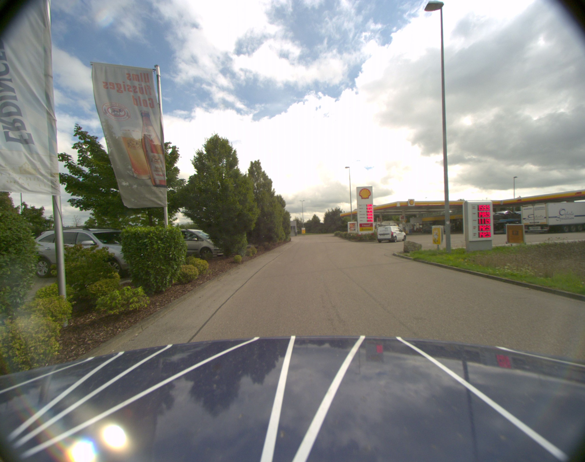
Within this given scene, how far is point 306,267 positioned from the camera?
8.98 m

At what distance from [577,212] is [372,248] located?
33.9 metres

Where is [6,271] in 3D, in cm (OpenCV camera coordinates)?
(-364, 48, 260)

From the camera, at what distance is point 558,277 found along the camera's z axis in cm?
528

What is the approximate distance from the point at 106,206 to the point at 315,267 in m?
9.46

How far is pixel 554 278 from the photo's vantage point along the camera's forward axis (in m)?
5.38

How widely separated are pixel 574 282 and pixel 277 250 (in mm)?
14705

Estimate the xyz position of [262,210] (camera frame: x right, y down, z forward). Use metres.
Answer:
(-2.56, -1.89, 16.72)

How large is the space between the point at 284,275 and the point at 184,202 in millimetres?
5220

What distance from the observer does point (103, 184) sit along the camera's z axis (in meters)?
8.82

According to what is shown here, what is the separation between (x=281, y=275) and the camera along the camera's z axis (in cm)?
774

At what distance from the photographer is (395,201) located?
3443 cm

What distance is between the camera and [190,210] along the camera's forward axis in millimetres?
8597

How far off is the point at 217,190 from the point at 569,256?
13.4 metres

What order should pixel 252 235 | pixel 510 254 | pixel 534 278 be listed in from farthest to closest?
1. pixel 252 235
2. pixel 510 254
3. pixel 534 278

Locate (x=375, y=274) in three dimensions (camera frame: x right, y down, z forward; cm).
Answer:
(289, 146, 722)

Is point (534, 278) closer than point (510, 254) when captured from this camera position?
Yes

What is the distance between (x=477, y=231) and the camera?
10082 millimetres

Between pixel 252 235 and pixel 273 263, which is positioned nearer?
pixel 273 263

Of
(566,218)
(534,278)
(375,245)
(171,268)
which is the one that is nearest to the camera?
(171,268)

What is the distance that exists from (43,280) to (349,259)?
10272 millimetres

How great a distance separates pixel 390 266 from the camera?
28.7ft

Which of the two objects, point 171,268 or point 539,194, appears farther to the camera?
point 539,194
